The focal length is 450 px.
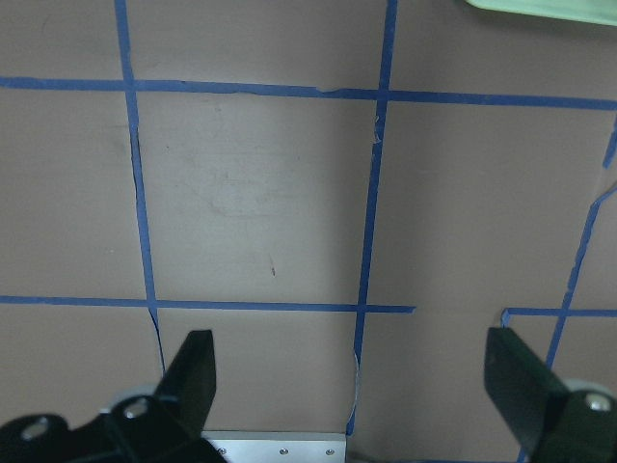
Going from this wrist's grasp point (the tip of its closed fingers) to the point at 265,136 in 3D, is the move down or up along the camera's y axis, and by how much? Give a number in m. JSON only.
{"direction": "up", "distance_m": 0.130}

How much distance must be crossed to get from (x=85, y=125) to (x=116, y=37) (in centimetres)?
8.9

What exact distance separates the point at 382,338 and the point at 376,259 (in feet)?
0.342

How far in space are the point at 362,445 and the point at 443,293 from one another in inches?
9.66

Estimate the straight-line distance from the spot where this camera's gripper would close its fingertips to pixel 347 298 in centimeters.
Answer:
35.9

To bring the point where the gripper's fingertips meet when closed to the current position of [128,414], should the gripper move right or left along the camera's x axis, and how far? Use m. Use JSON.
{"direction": "left", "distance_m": 0.051}

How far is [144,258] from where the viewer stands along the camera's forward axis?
1.604ft

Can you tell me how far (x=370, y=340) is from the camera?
0.538 meters

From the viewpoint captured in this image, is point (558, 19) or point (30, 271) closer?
point (558, 19)

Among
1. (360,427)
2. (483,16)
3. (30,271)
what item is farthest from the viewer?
(360,427)

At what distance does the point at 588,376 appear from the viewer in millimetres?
568

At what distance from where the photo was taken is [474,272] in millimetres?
508

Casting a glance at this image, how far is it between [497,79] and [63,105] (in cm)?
41.4

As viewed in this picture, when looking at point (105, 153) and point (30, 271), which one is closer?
point (105, 153)

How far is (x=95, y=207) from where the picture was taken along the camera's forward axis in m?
0.466

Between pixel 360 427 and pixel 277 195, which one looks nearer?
pixel 277 195

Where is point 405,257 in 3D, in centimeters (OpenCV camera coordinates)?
(9.8, 3.0, 49.7)

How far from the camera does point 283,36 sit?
40.9 centimetres

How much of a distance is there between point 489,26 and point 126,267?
0.438 m

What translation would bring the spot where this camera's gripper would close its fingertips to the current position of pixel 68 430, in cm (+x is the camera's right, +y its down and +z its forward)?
(-6.6, 0.5, -6.1)

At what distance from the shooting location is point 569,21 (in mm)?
413

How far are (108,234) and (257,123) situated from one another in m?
0.200

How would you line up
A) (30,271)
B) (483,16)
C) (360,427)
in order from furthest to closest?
(360,427) > (30,271) > (483,16)

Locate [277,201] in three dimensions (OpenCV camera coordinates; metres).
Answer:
(-0.041, -0.030, 0.468)

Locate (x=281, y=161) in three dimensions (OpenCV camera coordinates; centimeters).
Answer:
(-3.5, -6.9, 45.2)

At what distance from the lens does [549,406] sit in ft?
0.350

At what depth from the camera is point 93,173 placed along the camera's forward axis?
1.481 ft
